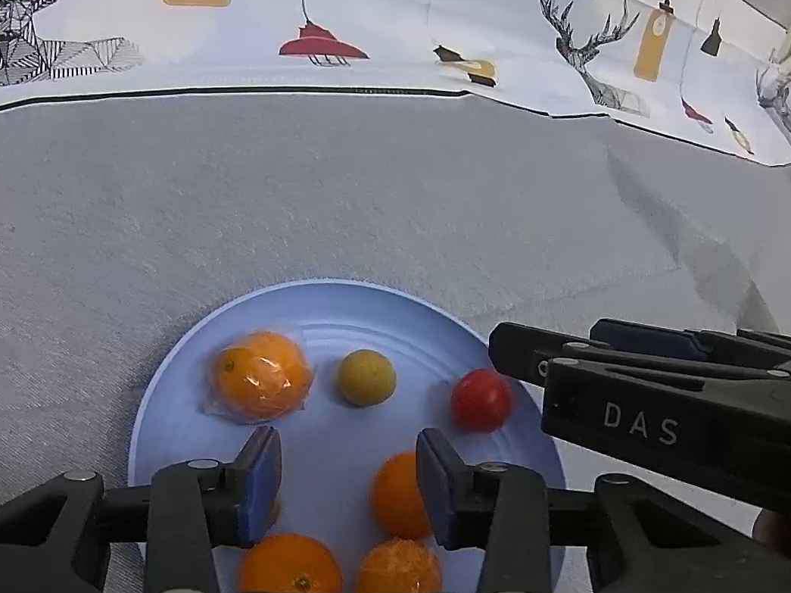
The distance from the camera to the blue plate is 25.2 centimeters.
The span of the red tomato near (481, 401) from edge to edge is 3.0 centimeters.
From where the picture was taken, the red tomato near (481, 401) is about 26.6 centimeters away.
